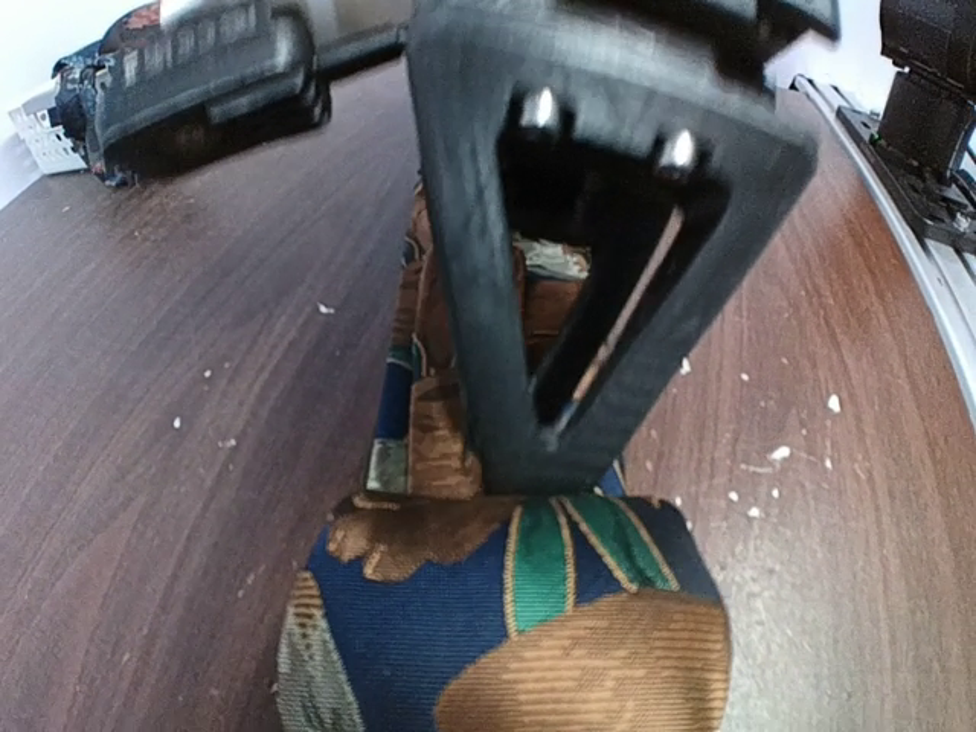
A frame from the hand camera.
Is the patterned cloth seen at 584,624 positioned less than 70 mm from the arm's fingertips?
Yes.
